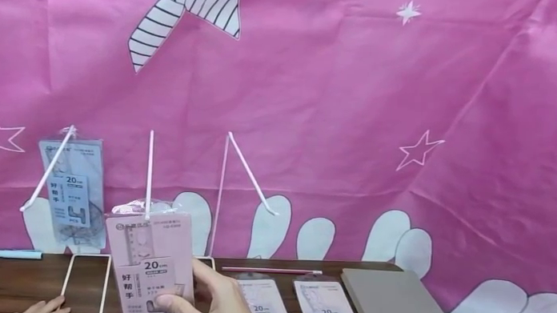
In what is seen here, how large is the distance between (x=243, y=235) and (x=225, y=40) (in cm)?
37.6

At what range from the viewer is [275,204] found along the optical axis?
637mm

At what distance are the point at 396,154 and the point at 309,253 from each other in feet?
0.846

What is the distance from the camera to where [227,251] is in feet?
2.216

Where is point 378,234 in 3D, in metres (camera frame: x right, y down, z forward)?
(0.180, 0.164, 0.749)

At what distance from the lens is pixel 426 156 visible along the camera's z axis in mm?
657

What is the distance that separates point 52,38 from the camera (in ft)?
1.237

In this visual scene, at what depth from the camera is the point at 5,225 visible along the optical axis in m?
0.513

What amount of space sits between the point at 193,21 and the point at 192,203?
31.4 centimetres

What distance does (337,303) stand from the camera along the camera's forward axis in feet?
2.111

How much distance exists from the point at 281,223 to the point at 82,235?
345 millimetres

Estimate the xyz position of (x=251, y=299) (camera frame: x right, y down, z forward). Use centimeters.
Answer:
(-4.2, 26.2, 60.5)

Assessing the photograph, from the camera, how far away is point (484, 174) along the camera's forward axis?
1.960 ft

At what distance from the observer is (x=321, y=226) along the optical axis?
690mm

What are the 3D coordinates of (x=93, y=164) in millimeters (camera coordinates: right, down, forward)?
(-253, 10, 471)

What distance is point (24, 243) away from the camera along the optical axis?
542 millimetres

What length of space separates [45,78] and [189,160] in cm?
24.5

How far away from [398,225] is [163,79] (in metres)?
0.512
